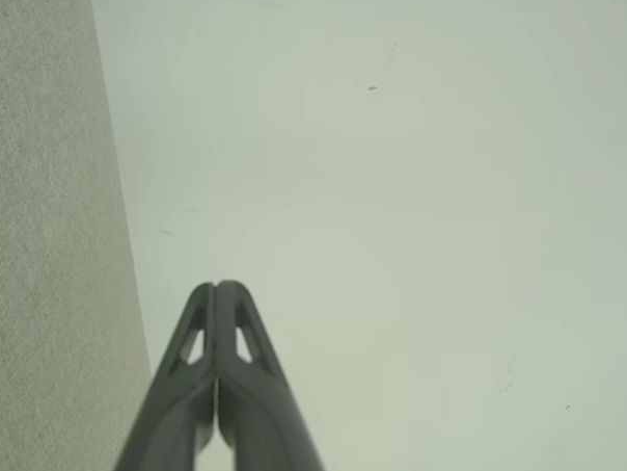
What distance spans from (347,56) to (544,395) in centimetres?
34.0

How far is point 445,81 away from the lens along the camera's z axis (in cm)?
42.8

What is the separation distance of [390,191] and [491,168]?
7.7 cm

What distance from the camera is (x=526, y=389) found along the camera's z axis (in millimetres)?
476

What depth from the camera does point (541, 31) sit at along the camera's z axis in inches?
16.72

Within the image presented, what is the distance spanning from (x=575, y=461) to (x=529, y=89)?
34.5 centimetres

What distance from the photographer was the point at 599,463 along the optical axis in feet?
1.687

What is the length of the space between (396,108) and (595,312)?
0.777 feet

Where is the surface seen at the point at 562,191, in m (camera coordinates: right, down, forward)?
(0.191, -0.033, 0.442)

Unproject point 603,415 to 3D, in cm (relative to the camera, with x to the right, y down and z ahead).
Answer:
(25.9, 16.3, 49.2)

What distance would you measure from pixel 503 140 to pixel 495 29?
8.2 cm

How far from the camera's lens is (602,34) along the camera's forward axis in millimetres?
431

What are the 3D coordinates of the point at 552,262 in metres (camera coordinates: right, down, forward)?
(0.190, 0.023, 0.449)

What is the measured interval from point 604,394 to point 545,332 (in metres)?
0.088

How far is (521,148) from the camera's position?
43.5cm

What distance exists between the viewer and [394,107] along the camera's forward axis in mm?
431

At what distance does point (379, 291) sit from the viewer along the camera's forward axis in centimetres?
47.0

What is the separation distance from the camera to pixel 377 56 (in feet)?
1.406
